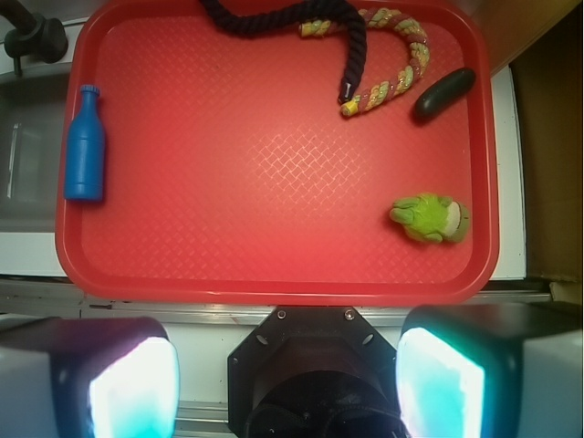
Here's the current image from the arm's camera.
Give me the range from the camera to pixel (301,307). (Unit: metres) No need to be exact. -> 0.25 metres
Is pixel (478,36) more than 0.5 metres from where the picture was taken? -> no
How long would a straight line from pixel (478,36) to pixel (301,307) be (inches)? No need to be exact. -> 12 inches
